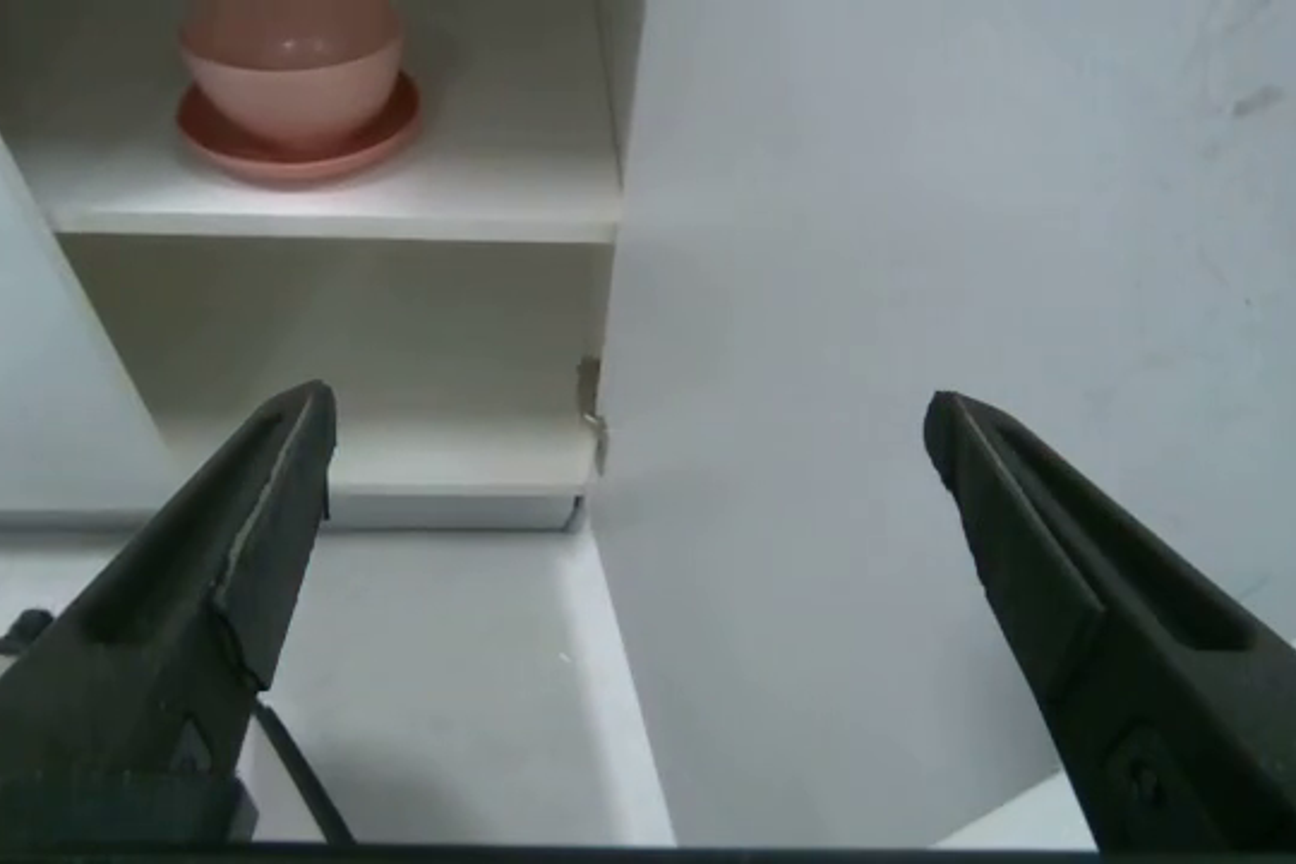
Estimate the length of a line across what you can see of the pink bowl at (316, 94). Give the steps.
Real span ~ 11.4 cm
Edges: (213, 102), (392, 89)
Span in the image = sqrt((392 - 213)**2 + (102 - 89)**2) = 179 px
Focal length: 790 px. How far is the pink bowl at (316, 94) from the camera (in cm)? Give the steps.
Distance = focal length * real span / span in the image = 790 * 11.4 / 179 = 50.3 cm
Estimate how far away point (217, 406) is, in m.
0.749
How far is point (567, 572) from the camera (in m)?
0.805
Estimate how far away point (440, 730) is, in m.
0.699
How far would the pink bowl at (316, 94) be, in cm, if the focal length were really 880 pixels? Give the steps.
Distance = focal length * real span / span in the image = 880 * 11.4 / 179 = 56.0 cm
